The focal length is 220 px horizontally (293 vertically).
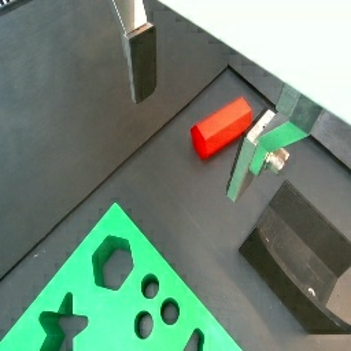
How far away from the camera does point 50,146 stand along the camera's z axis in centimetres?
30.9

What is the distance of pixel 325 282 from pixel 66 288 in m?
0.348

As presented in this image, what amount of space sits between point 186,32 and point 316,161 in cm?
29.7

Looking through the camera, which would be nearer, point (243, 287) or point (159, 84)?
point (243, 287)

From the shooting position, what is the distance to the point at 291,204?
327 millimetres

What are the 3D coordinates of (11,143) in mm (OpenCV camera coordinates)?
(-214, -34, 285)

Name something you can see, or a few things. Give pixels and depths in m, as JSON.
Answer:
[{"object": "fixture", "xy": [298, 254], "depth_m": 0.317}]

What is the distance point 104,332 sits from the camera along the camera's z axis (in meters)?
0.237

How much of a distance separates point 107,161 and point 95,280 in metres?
0.149

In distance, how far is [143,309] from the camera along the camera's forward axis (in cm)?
24.7

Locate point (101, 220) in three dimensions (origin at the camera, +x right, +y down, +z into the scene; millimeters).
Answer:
(-92, 43, 286)

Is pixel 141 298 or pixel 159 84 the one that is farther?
pixel 159 84

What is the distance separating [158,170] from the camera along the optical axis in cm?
37.4

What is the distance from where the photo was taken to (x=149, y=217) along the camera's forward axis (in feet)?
1.122

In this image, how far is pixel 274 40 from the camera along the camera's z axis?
2.62 inches

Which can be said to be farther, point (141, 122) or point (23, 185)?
point (141, 122)

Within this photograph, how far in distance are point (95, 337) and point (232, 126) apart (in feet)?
0.989

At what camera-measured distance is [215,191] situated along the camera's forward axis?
361 millimetres
